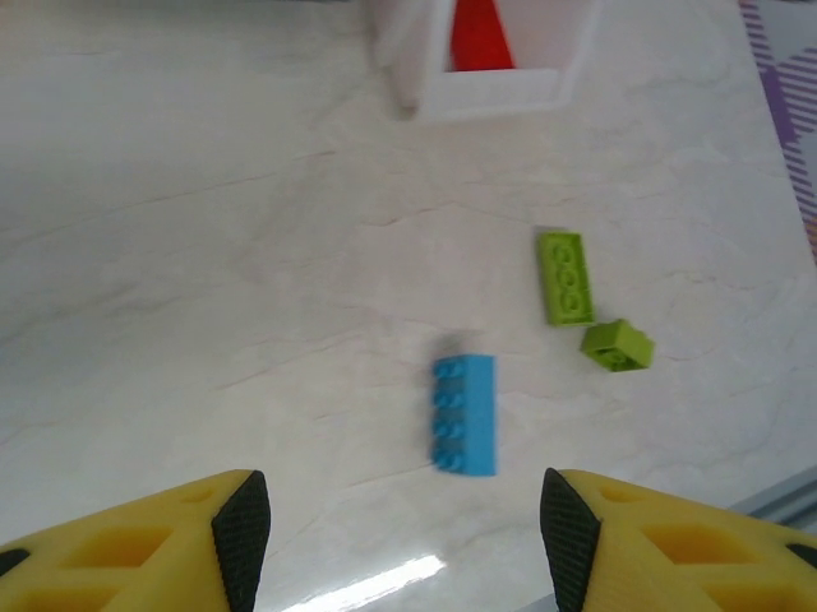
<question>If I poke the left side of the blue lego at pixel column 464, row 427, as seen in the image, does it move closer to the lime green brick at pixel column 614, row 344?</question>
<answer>Yes</answer>
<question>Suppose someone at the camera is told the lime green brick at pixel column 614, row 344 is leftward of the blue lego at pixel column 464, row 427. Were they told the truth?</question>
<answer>No</answer>
